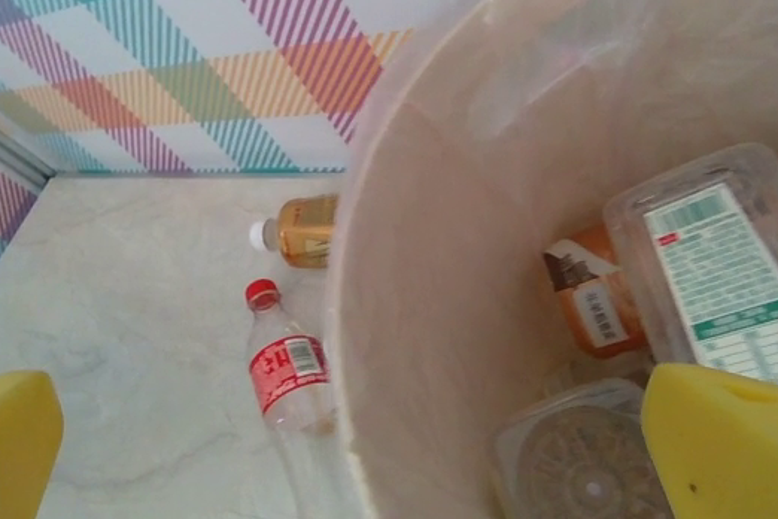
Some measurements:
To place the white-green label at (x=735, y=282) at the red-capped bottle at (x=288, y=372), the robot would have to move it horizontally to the left in the image.
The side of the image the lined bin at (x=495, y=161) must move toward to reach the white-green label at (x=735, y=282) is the right.
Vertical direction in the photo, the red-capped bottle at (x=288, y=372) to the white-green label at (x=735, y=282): up.
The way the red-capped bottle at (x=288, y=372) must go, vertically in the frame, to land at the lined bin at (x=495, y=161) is up.
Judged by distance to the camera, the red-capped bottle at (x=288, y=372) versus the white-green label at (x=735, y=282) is farther.
